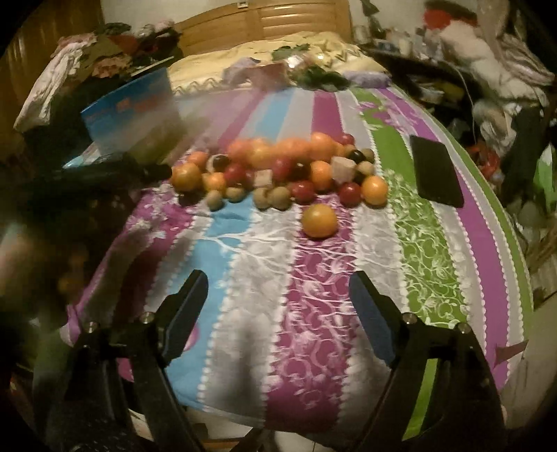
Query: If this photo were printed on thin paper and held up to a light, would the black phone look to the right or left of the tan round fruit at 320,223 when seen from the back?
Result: Left.
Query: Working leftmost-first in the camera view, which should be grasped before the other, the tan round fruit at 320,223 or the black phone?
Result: The tan round fruit.
